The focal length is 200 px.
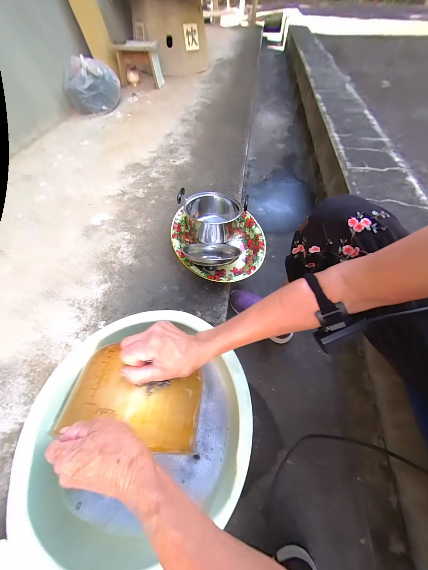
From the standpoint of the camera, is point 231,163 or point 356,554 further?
point 231,163

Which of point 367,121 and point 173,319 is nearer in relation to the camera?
point 173,319

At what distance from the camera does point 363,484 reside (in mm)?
480

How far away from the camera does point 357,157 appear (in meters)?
0.823

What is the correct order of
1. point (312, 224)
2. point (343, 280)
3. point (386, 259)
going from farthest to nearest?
point (312, 224) → point (343, 280) → point (386, 259)

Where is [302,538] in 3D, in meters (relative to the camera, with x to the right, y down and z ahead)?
(0.194, 0.558, 0.438)

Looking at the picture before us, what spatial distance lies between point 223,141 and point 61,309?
3.422ft

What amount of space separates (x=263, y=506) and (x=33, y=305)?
0.808 metres

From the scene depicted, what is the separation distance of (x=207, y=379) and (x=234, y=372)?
0.082 metres

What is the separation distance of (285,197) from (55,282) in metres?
1.121

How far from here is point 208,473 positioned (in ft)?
1.069

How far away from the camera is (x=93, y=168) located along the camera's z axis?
3.209 ft

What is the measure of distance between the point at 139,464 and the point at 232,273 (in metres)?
0.528

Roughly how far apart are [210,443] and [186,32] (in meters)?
2.214

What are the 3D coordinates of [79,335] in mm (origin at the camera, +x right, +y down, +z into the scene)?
(-368, 139, 543)

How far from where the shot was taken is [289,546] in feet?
1.383

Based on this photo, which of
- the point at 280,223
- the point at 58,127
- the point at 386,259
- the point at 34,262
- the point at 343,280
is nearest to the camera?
the point at 386,259

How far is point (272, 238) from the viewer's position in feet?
3.107

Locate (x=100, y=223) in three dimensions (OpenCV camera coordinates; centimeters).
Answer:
(-44.6, -24.2, 78.1)

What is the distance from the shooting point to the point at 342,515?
1.534 feet

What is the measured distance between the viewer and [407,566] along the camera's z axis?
0.362m

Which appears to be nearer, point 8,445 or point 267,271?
point 8,445

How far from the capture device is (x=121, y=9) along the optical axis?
129.9cm
